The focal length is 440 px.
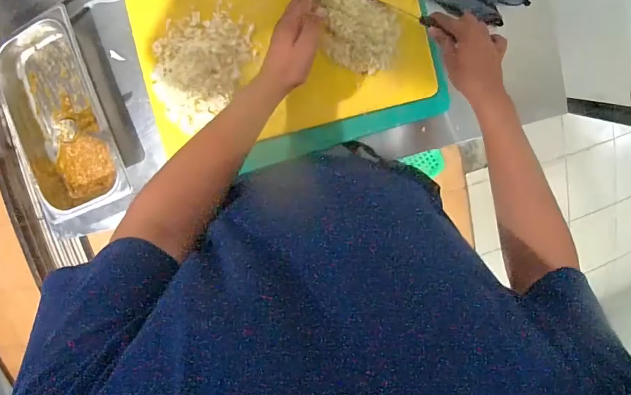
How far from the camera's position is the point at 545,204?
0.464m

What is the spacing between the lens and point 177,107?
62.7 cm

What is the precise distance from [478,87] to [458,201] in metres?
0.968

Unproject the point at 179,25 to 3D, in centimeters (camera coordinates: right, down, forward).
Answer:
(-20.4, -25.8, 59.6)

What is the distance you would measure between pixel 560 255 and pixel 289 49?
0.412 m

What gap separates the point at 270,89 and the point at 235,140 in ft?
0.278

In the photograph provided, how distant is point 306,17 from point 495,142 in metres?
0.292

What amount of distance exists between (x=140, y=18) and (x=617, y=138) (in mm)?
1911

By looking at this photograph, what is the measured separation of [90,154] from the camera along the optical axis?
650mm

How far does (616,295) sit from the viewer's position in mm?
1691

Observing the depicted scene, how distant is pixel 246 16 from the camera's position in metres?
0.609

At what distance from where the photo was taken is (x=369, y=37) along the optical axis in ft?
2.002

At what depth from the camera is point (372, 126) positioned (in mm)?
682

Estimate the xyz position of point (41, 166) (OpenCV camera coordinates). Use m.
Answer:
(-0.456, -0.044, 0.619)

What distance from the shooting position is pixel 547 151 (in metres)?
1.542

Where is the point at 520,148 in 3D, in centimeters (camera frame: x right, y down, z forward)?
(25.8, -5.7, 49.8)

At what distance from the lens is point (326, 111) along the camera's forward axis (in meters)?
0.654
